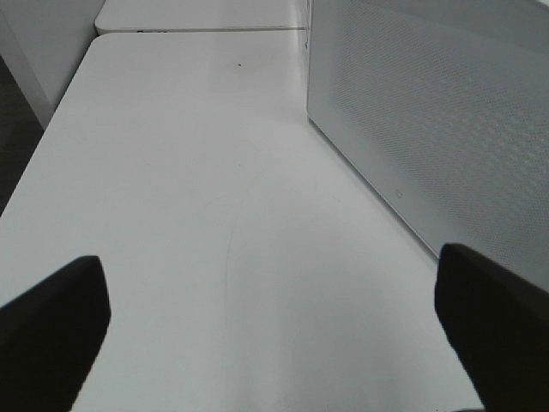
The camera sees the spot at pixel 317,116 at a depth of 52.5 cm.
From the lens, the spot at pixel 13,356 is about 8.0 cm away.
The picture puts the spot at pixel 13,164 at a depth of 148.9 cm.
The additional distance from the camera to the spot at pixel 289,19, beyond the spot at pixel 371,96, is 31.8 cm.
The actual distance between the spot at pixel 13,356 and the spot at pixel 253,203 is close to 38.5 cm.
The estimated depth of the spot at pixel 160,232 from the camera is 44.2 cm.
Going straight from the spot at pixel 317,116 to the spot at pixel 289,19 covers 28.5 cm.
From the lens, the spot at pixel 253,203 is about 46.3 cm away.
